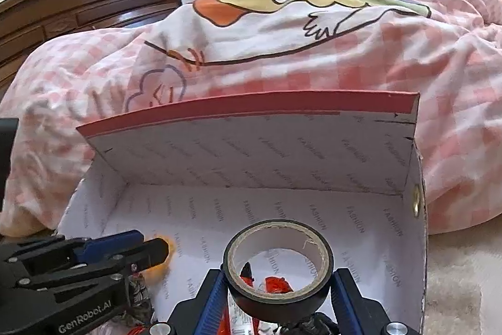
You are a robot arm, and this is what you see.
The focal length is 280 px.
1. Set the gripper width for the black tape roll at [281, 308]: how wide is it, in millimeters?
44
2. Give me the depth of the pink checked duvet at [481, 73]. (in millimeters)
152
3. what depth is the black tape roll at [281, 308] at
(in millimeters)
105
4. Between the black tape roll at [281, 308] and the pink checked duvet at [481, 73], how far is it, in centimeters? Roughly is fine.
21
